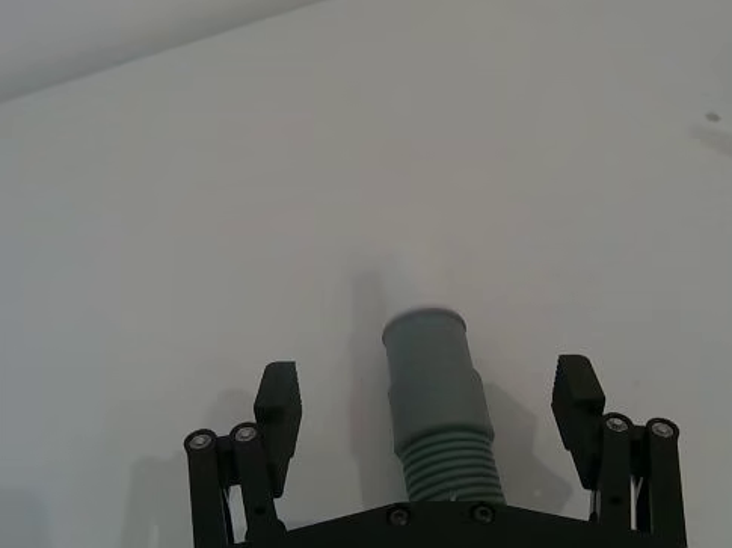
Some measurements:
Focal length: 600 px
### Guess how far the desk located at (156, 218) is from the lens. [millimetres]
Roughly 255 millimetres from the viewpoint.

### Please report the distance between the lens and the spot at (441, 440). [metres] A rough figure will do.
I'd estimate 0.15 metres.

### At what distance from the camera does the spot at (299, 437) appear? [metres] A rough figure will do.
Approximately 0.19 metres.

